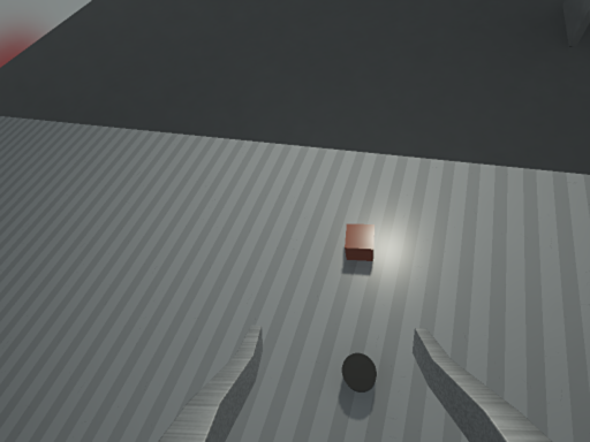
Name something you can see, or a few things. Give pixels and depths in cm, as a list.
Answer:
- cap (358, 372): 29.3 cm
- cube (360, 242): 36.3 cm

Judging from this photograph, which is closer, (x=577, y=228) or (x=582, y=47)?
(x=577, y=228)

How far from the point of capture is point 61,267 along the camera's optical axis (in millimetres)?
492

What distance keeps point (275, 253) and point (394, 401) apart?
0.731ft

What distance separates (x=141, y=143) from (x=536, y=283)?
2.365ft

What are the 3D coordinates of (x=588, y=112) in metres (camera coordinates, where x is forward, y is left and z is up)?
(1.311, -1.306, 0.485)

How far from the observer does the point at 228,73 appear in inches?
85.34

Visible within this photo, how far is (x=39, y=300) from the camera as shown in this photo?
0.463 m

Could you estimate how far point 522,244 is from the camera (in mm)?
355

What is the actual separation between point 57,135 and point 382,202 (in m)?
0.808

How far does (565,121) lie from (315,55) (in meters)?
1.472

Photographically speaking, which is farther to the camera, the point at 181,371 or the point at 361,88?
the point at 361,88

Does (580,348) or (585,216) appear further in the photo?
(585,216)

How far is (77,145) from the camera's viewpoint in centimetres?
69.0

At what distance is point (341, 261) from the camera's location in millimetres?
392

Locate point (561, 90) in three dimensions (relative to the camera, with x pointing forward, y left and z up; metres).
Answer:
(1.412, -1.279, 0.627)

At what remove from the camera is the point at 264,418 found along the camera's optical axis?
313mm

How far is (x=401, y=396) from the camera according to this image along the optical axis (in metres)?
0.299
